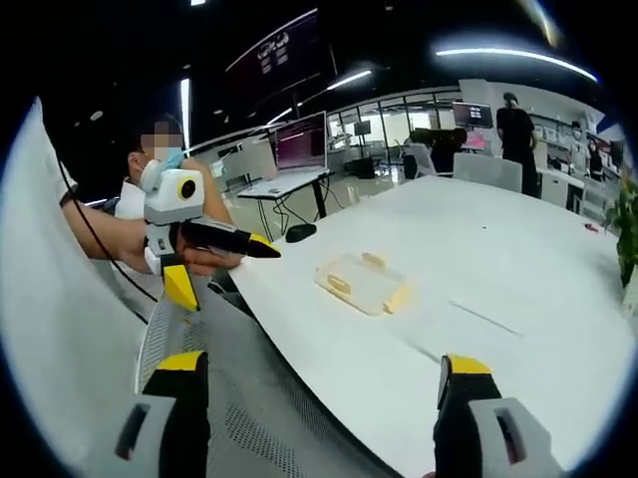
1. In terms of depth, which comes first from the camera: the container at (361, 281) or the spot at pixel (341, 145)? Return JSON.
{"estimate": "container at (361, 281)"}
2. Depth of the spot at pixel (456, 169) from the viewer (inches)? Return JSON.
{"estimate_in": 38.1}
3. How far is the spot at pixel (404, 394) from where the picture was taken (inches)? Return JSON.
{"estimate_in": 7.7}
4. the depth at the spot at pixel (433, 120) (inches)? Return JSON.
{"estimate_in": 152.4}
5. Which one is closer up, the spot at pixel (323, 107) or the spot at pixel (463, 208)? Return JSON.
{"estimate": "spot at pixel (463, 208)"}
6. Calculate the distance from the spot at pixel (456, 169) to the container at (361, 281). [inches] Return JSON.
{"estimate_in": 41.7}
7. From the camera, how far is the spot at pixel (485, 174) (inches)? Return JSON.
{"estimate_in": 31.6}
